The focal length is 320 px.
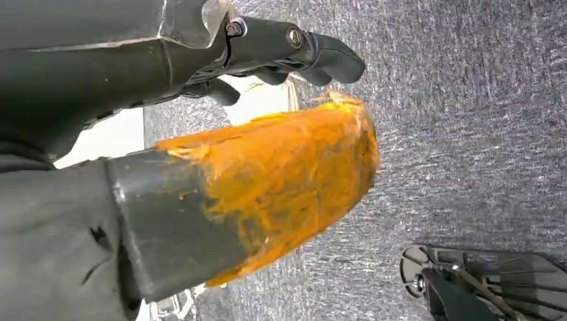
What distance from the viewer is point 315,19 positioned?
645mm

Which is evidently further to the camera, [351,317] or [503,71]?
[351,317]

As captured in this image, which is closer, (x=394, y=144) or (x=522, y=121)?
(x=522, y=121)

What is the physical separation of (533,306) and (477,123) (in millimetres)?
250

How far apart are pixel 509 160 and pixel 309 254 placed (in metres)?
0.40

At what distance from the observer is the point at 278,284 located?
731mm

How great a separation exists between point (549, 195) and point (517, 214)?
44mm

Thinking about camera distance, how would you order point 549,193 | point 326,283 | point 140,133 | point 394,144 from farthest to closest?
point 140,133
point 326,283
point 394,144
point 549,193

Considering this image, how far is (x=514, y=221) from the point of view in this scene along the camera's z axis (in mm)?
431

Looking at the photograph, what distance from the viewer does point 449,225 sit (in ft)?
1.59

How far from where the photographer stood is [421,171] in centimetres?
51.3

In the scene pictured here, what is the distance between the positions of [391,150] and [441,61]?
15.7 cm

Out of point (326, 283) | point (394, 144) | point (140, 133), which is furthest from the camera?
point (140, 133)

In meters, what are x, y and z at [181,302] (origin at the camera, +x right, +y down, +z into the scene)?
(-0.327, 0.457, 0.998)

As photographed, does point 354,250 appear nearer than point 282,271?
Yes

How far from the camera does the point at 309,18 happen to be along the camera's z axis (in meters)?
0.65

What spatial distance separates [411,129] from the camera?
523mm

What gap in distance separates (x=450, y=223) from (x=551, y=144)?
16.6 cm

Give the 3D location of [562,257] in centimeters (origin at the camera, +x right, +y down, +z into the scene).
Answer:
(35.2, 12.2, 39.9)

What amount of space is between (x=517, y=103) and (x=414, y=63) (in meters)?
0.16

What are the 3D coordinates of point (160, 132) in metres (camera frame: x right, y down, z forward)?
(-0.421, -0.097, 1.076)

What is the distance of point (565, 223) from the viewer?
15.66 inches

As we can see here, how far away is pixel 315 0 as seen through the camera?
0.64m
